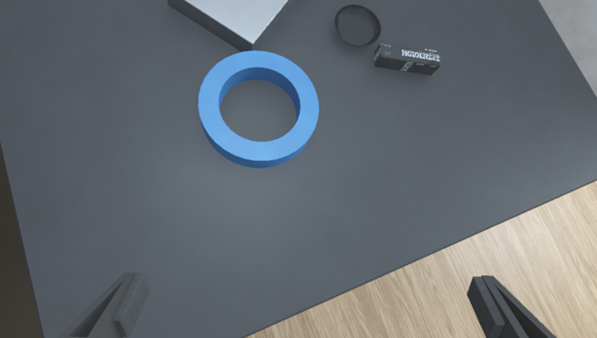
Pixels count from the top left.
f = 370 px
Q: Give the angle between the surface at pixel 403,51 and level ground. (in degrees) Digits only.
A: 0
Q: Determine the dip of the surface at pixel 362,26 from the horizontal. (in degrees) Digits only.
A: 0
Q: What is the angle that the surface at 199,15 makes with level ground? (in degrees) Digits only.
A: 89
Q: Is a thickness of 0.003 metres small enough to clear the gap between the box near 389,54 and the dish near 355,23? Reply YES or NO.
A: YES
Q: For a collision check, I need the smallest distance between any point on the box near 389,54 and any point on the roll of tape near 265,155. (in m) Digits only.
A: 0.084
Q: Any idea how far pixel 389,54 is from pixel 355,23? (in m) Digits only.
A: 0.059
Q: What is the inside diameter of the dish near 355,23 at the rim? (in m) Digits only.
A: 0.052
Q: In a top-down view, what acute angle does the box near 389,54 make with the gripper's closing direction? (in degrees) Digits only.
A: 3
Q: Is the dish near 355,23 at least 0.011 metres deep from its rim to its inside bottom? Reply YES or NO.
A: NO
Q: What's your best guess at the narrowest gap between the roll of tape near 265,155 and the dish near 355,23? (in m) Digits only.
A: 0.069
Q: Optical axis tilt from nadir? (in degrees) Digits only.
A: 19
